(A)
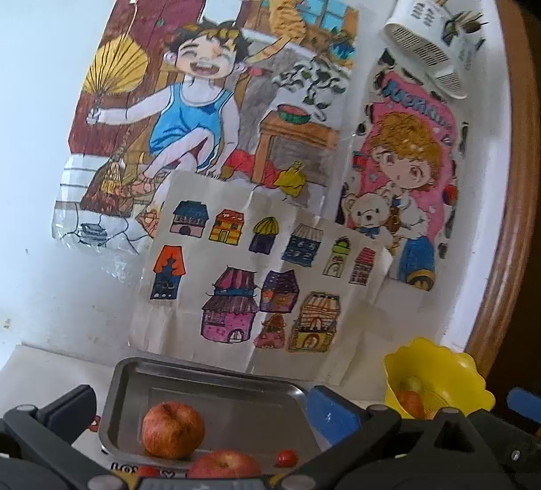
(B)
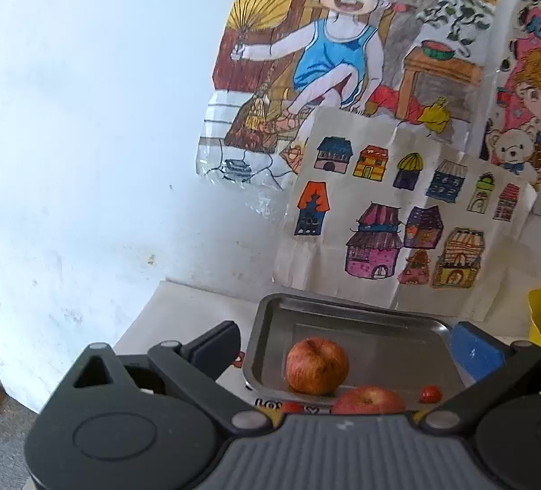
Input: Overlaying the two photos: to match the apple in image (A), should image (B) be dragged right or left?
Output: left
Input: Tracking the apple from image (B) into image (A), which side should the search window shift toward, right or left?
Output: left
